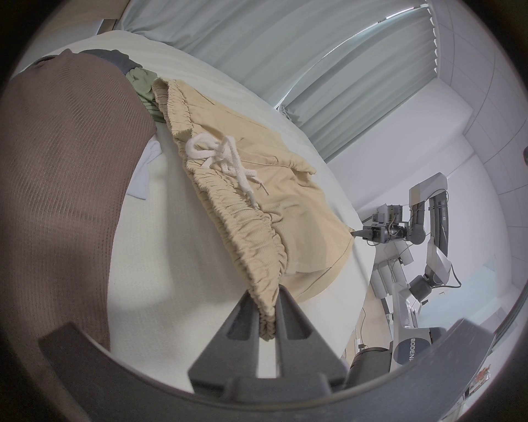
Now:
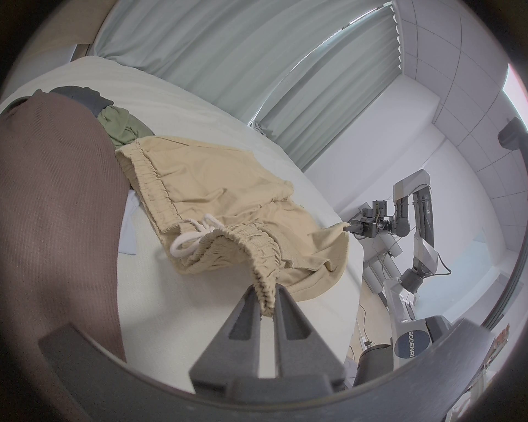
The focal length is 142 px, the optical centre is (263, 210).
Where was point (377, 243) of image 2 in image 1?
[389, 248]
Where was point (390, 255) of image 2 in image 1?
[400, 262]
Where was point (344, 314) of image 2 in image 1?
[350, 308]
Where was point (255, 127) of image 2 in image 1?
[281, 111]
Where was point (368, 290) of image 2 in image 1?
[371, 293]
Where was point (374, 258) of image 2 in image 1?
[383, 263]
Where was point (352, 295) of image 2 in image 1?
[359, 291]
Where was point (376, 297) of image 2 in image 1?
[378, 302]
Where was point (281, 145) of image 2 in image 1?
[306, 132]
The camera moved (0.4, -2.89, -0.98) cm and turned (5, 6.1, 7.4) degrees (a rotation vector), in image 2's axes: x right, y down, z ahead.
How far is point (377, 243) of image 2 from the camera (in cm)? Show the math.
Match in image 1: (389, 248)
Lens distortion: too large to triangulate
Estimated depth ~ 209.6 cm
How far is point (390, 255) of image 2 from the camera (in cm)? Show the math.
Match in image 1: (400, 262)
Lens distortion: too large to triangulate
Estimated depth ~ 174.5 cm
